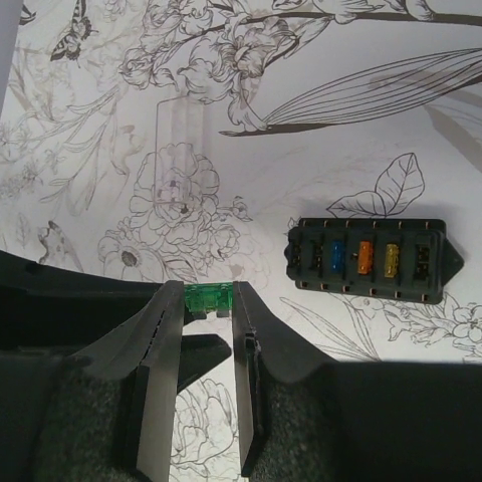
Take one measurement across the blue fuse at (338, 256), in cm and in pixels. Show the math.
True size ~ 1.9 cm
Edge pixels: (337, 272), (339, 241)
Apparent size = sqrt((339 - 337)**2 + (272 - 241)**2) = 31 px
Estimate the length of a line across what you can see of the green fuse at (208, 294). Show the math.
True size ~ 1.1 cm
Edge pixels: (208, 283), (208, 311)
Apparent size = 311 - 283 = 28 px
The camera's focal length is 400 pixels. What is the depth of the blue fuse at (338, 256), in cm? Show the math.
Depth = focal length * true size / apparent size = 400 * 1.9 / 31 = 24.5 cm
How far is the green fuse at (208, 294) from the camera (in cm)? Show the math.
Depth = focal length * true size / apparent size = 400 * 1.1 / 28 = 15.7 cm
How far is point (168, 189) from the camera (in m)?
0.376
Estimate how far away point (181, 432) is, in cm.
36.2
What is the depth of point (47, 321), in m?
0.168
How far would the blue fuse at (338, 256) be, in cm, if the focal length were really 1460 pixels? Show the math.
Depth = focal length * true size / apparent size = 1460 * 1.9 / 31 = 89.5 cm
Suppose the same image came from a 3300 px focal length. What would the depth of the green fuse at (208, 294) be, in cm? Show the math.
Depth = focal length * true size / apparent size = 3300 * 1.1 / 28 = 129.6 cm
